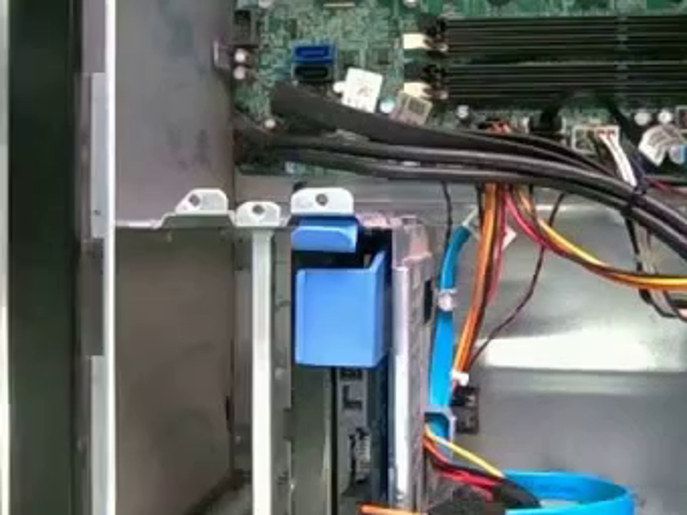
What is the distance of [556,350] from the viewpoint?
0.357 meters

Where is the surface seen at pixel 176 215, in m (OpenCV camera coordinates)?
(-0.045, -0.012, 0.225)

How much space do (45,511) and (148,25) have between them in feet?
0.548

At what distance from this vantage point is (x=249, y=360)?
15.12 inches

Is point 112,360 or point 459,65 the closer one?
point 112,360

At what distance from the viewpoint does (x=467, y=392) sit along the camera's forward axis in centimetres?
32.3

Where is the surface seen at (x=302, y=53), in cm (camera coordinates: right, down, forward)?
(-1.8, -9.1, 35.4)

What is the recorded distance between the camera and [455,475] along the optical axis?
26.2cm

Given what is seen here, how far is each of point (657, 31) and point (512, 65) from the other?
62 mm

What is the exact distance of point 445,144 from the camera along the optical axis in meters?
0.281

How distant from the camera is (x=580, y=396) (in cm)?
35.5

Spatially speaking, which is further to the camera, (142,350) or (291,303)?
(142,350)

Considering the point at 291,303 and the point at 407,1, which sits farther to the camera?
the point at 407,1

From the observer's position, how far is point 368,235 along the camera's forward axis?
227 millimetres

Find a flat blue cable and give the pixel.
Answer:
(572, 501)

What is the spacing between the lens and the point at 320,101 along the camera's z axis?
0.290m

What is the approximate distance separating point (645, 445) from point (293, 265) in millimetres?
213

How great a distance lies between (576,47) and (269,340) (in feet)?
0.626
